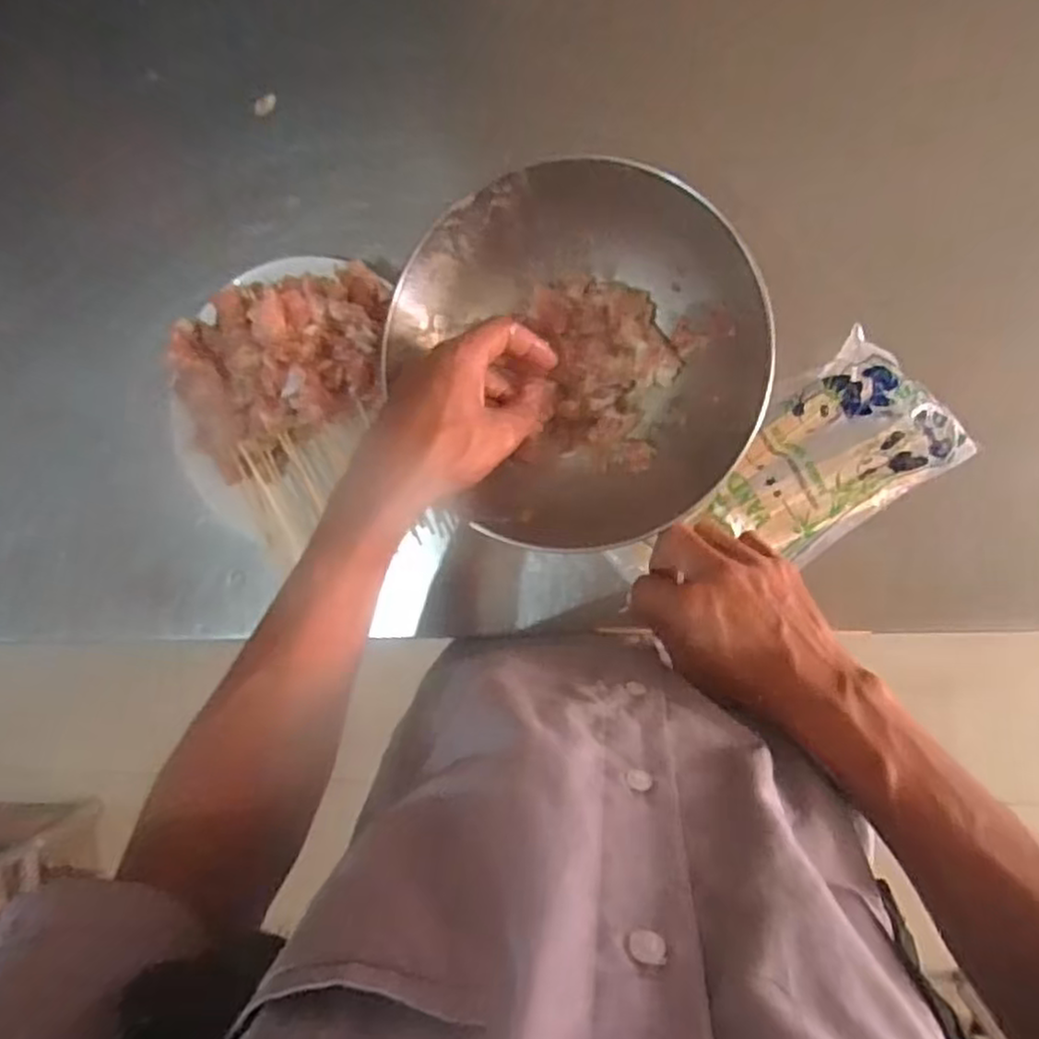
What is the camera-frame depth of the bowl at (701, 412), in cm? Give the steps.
Opposite edges: (382, 352), (775, 352)
Actual span parallel to the image plane ≈ 26.7 cm
Apparent span = 775 - 382 = 393 px
Focal length ≈ 720 px
Distance = focal length · actual span / apparent span = 720 · 26.7 / 393 = 48.9 cm
